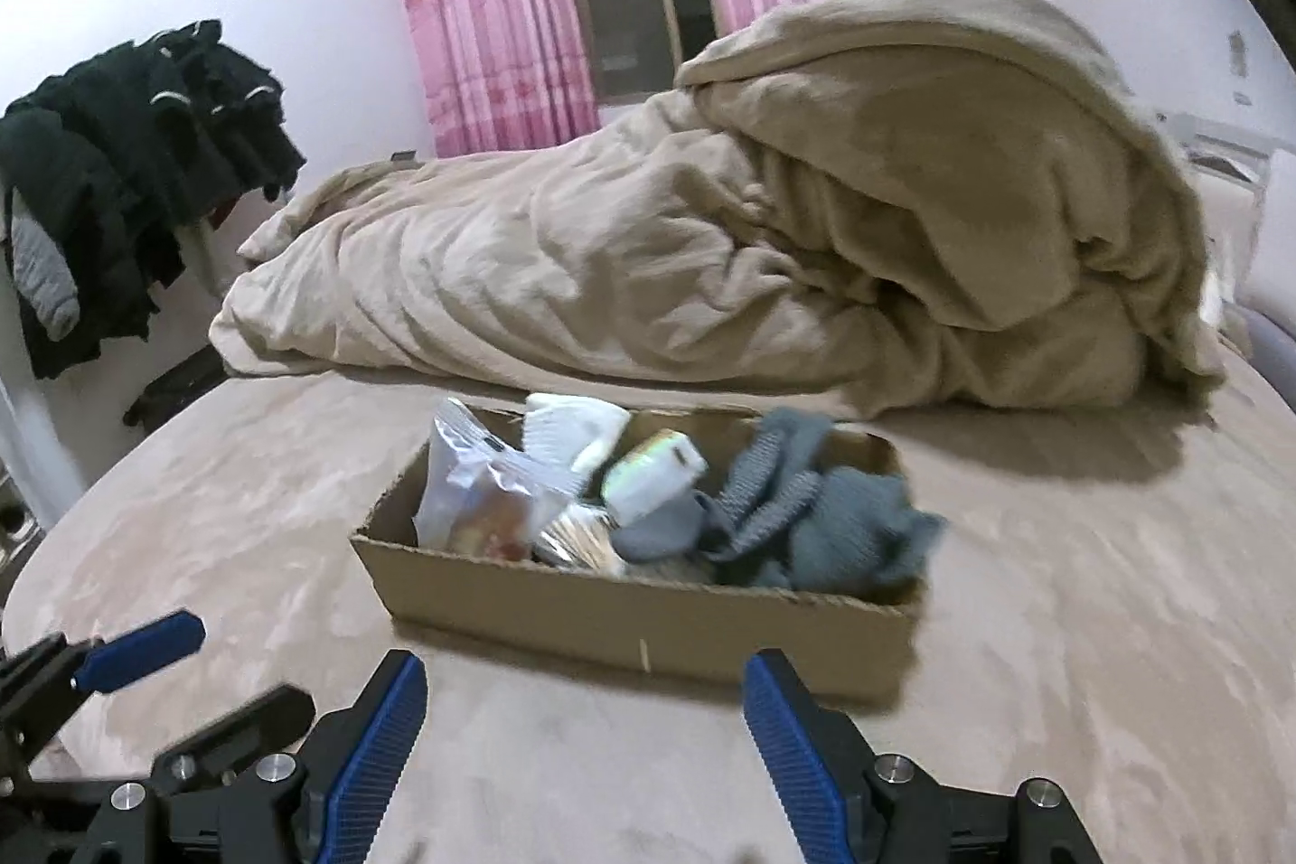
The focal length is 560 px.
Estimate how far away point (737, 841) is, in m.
0.182
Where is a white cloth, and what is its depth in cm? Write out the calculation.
Location: (570, 427)
Endpoints: (526, 409), (612, 454)
Size in the image = sqrt((612 - 526)^2 + (454 - 409)^2) = 97 px
Physical size: about 5.4 cm
Depth = focal length * physical size / size in the image = 560 * 5.4 / 97 = 31.2 cm
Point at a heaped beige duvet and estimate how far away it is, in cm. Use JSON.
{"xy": [737, 233], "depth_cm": 39.0}
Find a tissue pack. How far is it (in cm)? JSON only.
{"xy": [651, 474], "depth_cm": 24.1}
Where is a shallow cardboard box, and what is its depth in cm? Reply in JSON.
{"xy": [656, 617], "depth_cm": 21.3}
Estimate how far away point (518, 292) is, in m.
0.446
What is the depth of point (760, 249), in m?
0.376
